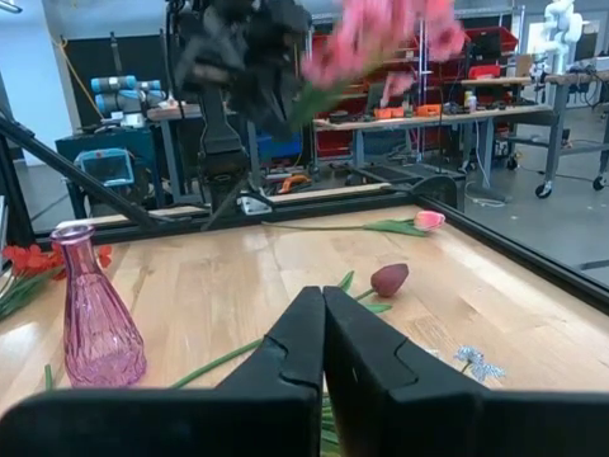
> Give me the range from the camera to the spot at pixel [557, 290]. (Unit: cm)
I'd say 47.5 cm.
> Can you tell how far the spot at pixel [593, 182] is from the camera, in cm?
The depth is 364.5 cm.
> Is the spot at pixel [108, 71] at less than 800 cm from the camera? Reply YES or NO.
YES
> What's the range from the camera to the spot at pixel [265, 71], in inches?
It's roughly 17.1 in from the lens.
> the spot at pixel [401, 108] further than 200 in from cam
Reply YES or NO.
NO
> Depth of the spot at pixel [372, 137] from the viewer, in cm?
Looks like 351.2 cm.
